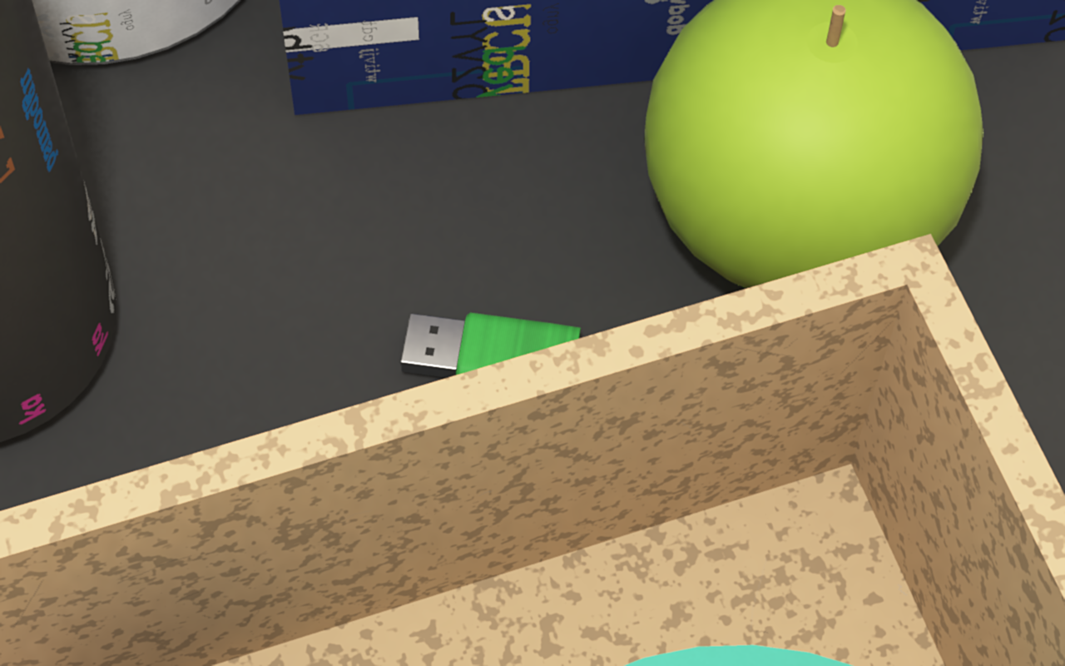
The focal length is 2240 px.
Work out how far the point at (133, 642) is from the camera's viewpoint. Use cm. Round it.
42 cm

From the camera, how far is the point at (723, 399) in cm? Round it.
41 cm

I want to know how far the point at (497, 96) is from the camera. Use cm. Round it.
51 cm

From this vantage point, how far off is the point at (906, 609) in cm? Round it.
44 cm

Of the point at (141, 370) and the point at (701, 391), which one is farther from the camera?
the point at (141, 370)

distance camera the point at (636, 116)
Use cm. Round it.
51 cm

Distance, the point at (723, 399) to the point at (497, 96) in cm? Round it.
12 cm

